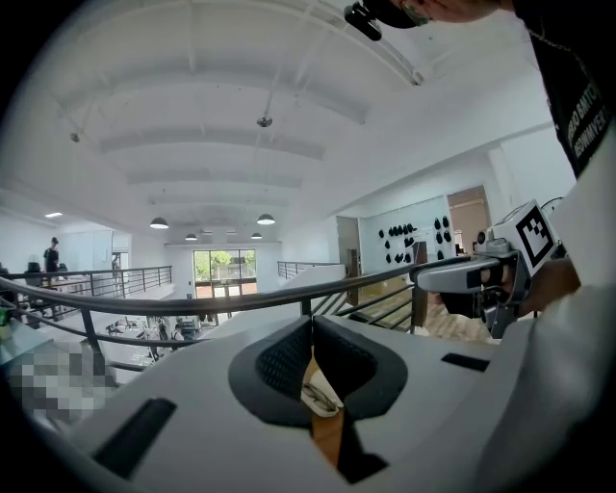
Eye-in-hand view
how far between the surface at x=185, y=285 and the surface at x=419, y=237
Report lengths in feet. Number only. 31.0
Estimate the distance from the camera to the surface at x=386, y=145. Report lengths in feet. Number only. 6.2
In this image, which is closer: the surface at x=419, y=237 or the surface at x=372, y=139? surface at x=372, y=139
